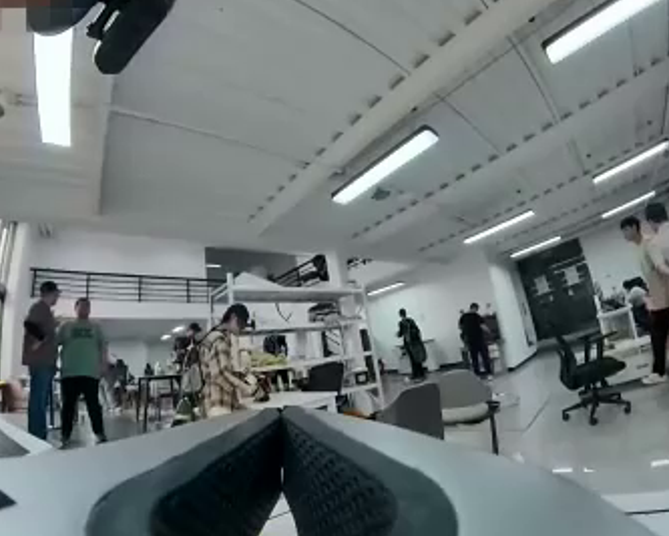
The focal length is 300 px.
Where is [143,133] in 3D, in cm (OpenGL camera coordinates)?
(-155.8, 113.4, -207.7)

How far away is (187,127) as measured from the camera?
2.149 meters

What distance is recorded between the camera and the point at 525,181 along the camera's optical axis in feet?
13.954

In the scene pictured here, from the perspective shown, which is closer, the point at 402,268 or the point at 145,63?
the point at 145,63

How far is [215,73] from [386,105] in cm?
135.3

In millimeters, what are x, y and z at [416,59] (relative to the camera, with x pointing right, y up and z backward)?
(662, 1550, -2007)

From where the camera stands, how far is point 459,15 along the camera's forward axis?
5.452 feet

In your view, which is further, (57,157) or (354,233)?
(354,233)

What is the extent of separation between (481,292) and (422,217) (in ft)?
5.882

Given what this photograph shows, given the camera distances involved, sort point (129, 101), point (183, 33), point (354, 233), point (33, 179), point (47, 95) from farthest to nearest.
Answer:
1. point (354, 233)
2. point (33, 179)
3. point (129, 101)
4. point (183, 33)
5. point (47, 95)

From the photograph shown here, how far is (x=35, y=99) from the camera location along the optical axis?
53.55 inches

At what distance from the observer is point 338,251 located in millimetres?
4964

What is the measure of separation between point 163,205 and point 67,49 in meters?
2.373

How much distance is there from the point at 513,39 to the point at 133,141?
3.211 metres

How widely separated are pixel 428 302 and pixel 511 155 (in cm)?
267.5

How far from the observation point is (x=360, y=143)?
2.596 metres

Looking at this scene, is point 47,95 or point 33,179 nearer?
point 47,95

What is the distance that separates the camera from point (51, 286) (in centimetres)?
233.4

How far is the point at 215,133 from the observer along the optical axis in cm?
231.7

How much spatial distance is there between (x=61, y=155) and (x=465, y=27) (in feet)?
11.312

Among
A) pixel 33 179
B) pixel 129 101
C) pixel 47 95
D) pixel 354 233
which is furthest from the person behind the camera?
pixel 354 233

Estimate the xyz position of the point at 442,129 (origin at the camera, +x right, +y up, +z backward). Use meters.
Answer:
(1.131, 1.390, -2.902)

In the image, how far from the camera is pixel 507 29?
160.9cm
